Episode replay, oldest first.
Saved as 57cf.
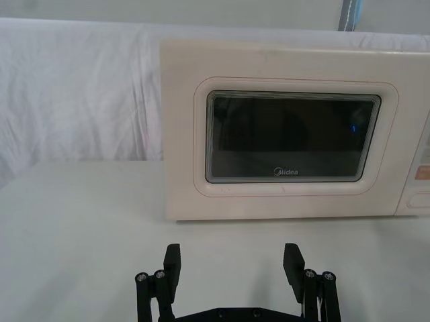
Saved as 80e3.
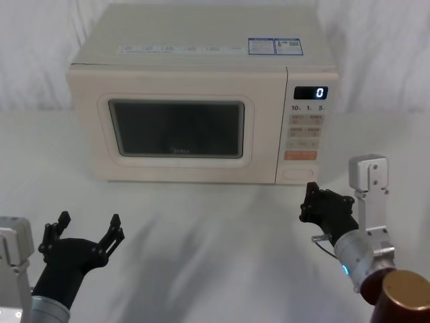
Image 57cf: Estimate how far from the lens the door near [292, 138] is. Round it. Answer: Looks like 14 inches.
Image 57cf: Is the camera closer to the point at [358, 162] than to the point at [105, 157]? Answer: Yes
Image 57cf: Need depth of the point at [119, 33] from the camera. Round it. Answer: Depth: 23 inches.
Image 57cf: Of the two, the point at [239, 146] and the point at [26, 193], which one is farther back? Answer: The point at [26, 193] is further away.
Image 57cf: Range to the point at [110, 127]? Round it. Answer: Its depth is about 26 inches.
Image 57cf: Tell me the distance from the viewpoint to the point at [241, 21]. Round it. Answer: Close to 33 inches.
